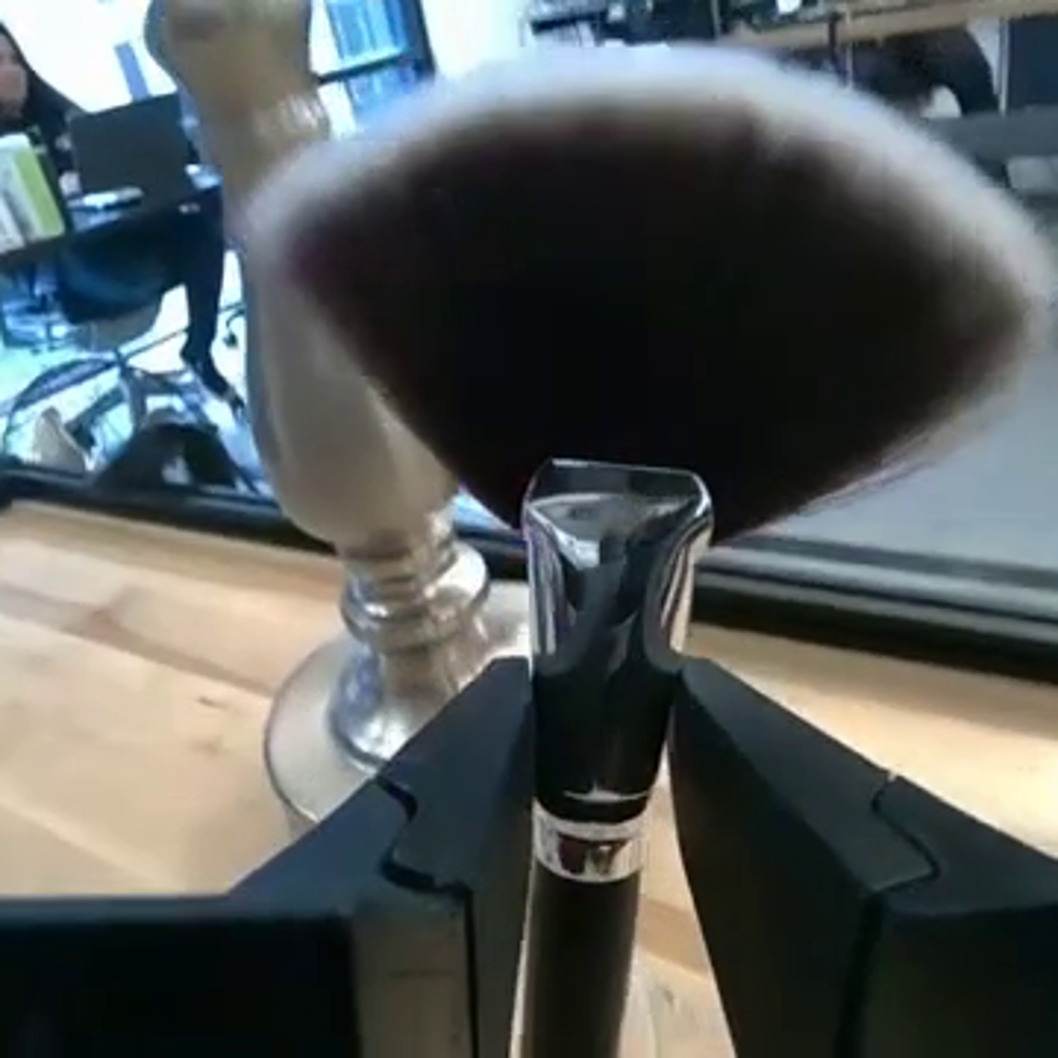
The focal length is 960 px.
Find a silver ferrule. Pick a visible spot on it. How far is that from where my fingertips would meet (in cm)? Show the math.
Where the fingertips would meet: at (614, 694), depth ≈ 10.9 cm
Silver ferrule: at (618, 518), depth ≈ 9.4 cm
Ahead = object depth − fingertip depth = 9.4 − 10.9 = -1.5 cm
Right of the fingertips ≈ -0.1 cm
Down from the fingertips ≈ -2.0 cm
Total distance = √(ahead² + right² + down²) = √((-1.5)² + (-0.1)² + (-2.0)²) = 2.5 cm
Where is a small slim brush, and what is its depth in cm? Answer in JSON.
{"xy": [645, 260], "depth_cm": 9.8}
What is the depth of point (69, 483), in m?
0.60
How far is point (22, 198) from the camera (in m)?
2.13
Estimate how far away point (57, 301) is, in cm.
257.7
